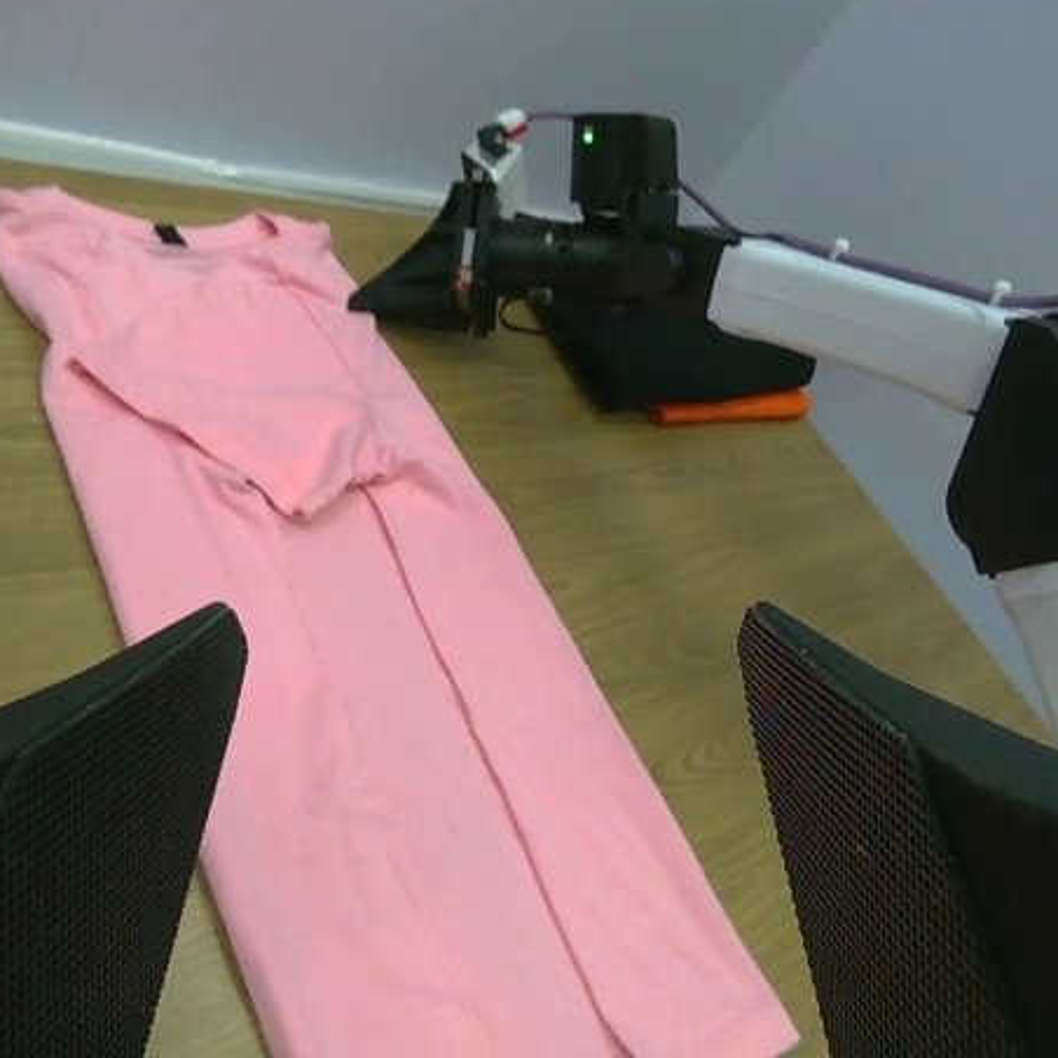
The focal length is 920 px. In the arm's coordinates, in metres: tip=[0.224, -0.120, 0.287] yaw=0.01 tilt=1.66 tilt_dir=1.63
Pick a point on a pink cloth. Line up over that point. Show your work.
Pink cloth: at (452, 869)
Going straight down, the gripper lands at: (129, 1040)
Error right in the picture ~ 0.125 m
Error up in the picture ~ 0.089 m
Picture right, in the arm's axes = (cos(yaw), sin(yaw)) = (cos(0.01), sin(0.01)) = (1.000, 0.010)
Picture up, in the arm's axes = (-sin(yaw), cos(yaw)) = (-0.010, 1.000)
Move = error right * picture right + error up * picture up = 0.125 * (1.000, 0.010) + 0.089 * (-0.010, 1.000) = (0.124, 0.090) m
New position = tip + move = (0.224, -0.120) + (0.124, 0.090) = (0.348, -0.030) m
Length of the move = sqrt(0.124**2 + 0.090**2) = 0.153 m
Lined up before moving (within 0.02 m)? 0.153 >= 0.02, so no
